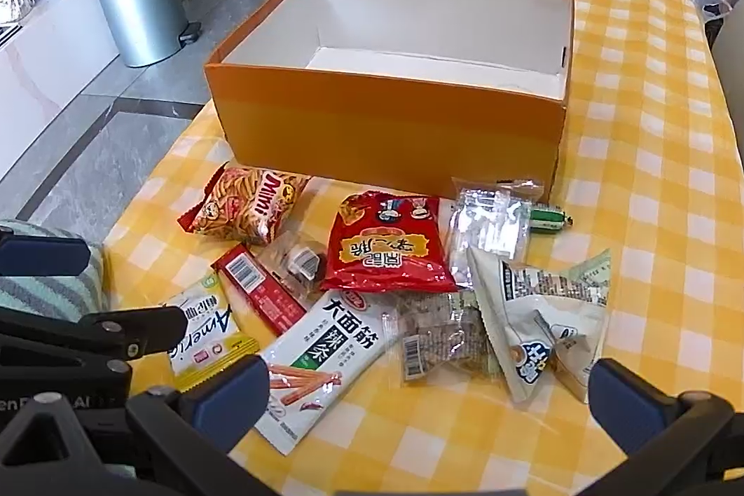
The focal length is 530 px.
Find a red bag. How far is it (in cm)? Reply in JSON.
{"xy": [387, 246], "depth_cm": 36.6}
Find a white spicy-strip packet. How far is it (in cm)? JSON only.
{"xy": [320, 362], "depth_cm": 33.0}
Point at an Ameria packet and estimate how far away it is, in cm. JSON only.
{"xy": [201, 341], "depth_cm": 34.1}
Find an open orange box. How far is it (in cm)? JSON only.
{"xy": [383, 120], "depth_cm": 38.7}
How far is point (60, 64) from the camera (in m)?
1.192
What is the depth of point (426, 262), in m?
0.358
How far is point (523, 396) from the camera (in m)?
0.315
